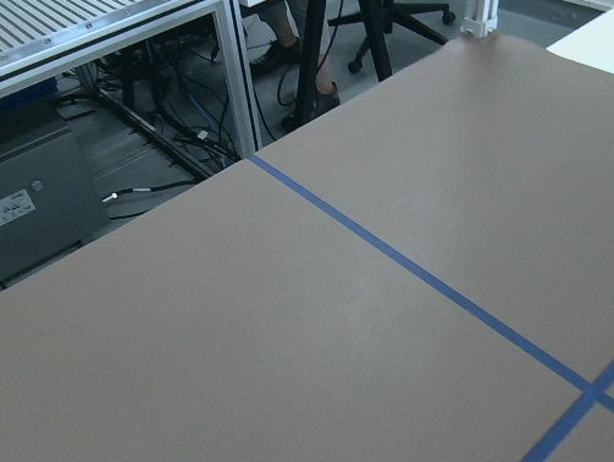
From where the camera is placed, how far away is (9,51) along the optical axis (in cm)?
92.0

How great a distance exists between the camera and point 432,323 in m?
0.433

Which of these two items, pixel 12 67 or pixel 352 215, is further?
pixel 12 67

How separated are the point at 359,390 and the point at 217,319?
12.9 cm

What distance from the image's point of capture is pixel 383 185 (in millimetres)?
552

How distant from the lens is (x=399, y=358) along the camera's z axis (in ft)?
1.359

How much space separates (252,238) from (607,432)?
1.018 ft

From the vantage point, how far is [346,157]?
0.589 meters

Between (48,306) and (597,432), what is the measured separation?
16.83 inches

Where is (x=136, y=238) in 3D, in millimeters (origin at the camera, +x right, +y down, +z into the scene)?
(-160, 7, 530)

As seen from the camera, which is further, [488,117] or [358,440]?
[488,117]

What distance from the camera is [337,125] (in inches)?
24.82

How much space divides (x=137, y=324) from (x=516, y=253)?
31.8 cm

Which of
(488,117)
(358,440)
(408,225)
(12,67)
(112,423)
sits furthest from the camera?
(12,67)

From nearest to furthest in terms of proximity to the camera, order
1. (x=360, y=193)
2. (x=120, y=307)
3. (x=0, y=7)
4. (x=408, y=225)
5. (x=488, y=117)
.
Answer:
1. (x=120, y=307)
2. (x=408, y=225)
3. (x=360, y=193)
4. (x=488, y=117)
5. (x=0, y=7)

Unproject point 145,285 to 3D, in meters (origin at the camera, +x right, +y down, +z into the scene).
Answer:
(-0.139, 0.047, 0.487)

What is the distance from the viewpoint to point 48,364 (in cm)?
43.8

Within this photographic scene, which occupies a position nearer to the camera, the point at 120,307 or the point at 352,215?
the point at 120,307

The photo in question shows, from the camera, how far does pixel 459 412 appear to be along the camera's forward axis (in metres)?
0.381

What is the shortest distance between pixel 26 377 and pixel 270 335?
0.191 metres

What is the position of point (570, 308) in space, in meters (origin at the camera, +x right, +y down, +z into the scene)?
(0.199, 0.059, 0.432)

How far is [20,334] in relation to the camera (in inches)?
18.13

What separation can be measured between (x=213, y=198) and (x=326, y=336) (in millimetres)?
202
